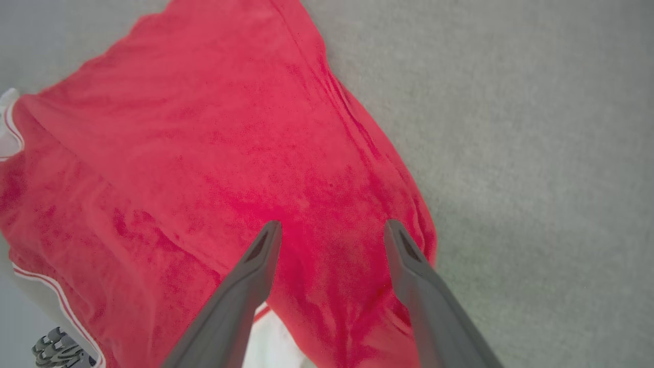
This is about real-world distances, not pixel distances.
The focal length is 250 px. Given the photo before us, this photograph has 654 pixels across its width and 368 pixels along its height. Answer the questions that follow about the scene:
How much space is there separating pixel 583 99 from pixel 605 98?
16 mm

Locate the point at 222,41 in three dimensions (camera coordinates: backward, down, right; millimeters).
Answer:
(-218, -124, -90)

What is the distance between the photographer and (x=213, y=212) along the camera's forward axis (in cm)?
19.4

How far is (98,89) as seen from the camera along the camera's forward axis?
223mm

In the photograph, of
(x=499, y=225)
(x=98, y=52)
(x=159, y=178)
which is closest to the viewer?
(x=499, y=225)

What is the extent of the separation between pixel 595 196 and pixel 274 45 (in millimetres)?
255

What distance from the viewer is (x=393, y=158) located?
0.576 feet

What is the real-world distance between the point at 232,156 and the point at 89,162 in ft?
0.43

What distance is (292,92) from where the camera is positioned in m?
0.21

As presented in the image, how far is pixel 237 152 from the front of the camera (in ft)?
0.65

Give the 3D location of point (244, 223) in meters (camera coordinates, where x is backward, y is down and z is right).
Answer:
(-0.192, 0.031, -0.061)

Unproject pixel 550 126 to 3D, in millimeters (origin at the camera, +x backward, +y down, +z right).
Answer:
(-166, -39, 152)

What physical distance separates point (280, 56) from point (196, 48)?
7.7cm

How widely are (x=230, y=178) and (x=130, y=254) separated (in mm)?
98

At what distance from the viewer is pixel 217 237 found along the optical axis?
188mm

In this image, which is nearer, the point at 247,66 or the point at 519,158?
the point at 519,158

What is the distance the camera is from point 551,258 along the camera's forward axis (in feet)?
0.48

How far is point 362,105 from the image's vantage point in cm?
18.8

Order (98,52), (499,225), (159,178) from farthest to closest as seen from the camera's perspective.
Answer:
(98,52)
(159,178)
(499,225)

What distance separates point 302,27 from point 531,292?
0.25 meters

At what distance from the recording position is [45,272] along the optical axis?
0.686 ft

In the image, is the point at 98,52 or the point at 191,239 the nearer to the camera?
the point at 191,239
